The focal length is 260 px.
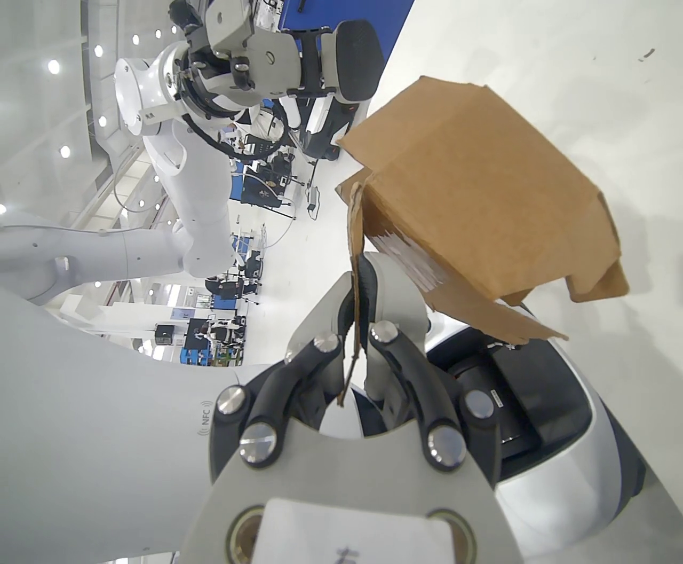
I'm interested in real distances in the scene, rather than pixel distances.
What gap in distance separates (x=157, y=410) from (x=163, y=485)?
2.96 inches

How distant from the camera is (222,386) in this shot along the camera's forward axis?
1.101 ft

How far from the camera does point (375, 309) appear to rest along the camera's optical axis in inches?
3.77

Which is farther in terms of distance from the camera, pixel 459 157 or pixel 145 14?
pixel 145 14

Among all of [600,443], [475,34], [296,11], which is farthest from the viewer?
[296,11]

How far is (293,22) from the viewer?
3.465ft

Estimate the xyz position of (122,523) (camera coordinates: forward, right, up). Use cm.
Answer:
(19.7, -20.6, -22.8)

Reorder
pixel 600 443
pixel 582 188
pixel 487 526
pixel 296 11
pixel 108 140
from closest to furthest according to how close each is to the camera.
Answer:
pixel 487 526 < pixel 582 188 < pixel 600 443 < pixel 296 11 < pixel 108 140

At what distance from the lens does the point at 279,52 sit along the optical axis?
0.184 meters

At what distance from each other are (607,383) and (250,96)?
0.346m

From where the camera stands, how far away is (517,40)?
0.900 feet

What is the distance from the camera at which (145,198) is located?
502.8cm

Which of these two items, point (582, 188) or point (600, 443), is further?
point (600, 443)

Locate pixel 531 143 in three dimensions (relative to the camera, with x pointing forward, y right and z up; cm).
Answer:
(11.7, 8.5, 5.9)

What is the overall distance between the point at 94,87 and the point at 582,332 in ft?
22.113

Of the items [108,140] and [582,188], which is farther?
[108,140]

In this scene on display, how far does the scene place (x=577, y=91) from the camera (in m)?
0.218

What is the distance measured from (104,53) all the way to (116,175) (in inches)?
82.31

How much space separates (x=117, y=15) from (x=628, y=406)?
278.96 inches

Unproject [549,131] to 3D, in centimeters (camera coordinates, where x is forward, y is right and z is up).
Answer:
(23.7, 19.1, 13.4)

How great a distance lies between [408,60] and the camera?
1.501 ft

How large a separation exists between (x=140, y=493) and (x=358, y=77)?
1.391ft

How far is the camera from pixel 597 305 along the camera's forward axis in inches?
7.47
